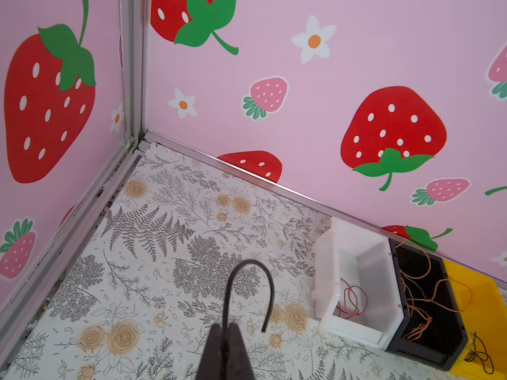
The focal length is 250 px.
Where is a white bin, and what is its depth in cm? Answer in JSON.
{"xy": [354, 256], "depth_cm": 54.6}
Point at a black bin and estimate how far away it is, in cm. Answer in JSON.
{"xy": [437, 349], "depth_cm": 45.1}
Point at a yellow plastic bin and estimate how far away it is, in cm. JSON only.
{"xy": [485, 316], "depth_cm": 50.1}
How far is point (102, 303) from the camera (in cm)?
37.6
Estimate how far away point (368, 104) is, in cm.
44.4
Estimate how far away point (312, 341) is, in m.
0.428
